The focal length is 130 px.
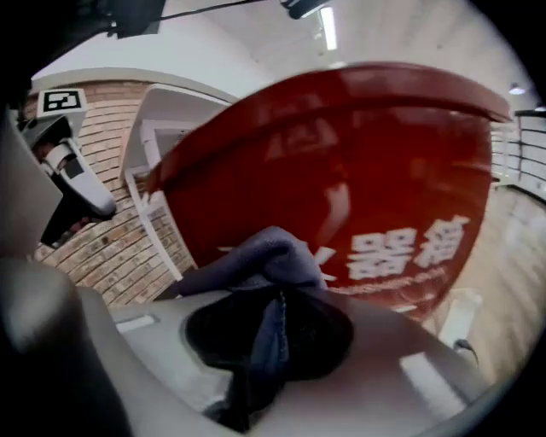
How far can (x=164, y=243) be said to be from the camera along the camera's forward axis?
0.617m

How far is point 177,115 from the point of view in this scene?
0.799 ft

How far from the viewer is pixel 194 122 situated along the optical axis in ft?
1.027

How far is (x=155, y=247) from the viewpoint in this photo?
49.3 centimetres

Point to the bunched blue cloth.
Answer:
[264,257]

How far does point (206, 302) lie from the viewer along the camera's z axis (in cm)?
6.3
